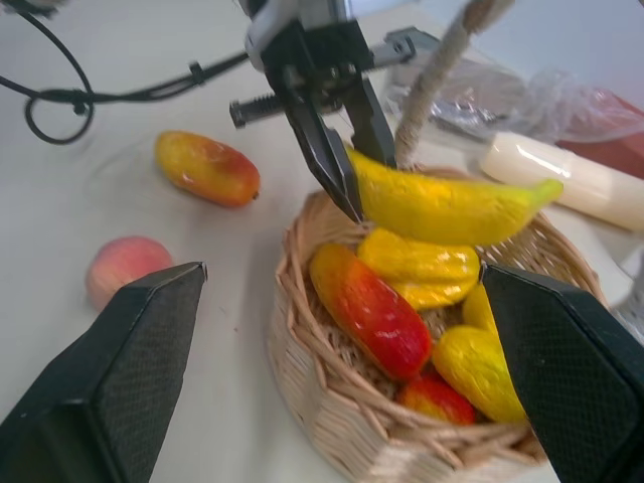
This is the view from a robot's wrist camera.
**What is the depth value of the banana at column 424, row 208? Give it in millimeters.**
184 millimeters

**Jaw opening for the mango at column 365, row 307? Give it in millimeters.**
41 millimeters

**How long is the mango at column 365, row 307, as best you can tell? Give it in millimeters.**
102 millimeters

